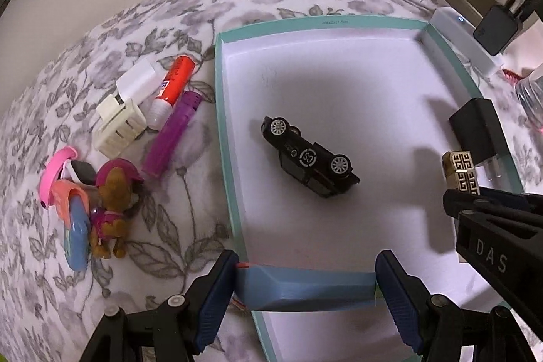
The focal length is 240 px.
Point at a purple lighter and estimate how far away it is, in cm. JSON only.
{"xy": [157, 159], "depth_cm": 16.0}
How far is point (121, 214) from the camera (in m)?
0.139
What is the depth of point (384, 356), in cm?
13.4
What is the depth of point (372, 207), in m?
0.162
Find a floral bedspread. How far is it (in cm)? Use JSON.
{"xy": [183, 13], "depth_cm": 22.3}
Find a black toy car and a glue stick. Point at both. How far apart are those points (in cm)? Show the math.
Black toy car: pixel (324, 172), depth ≈ 13.7 cm
Glue stick: pixel (183, 67), depth ≈ 17.4 cm
Gap in the image plane ≈ 15.9 cm
Depth gap = 17.4 - 13.7 = 3.7 cm
Straight-line distance = sqrt(gap in the image plane^2 + depth gap^2) = sqrt(15.9^2 + 3.7^2) = 16.3 cm
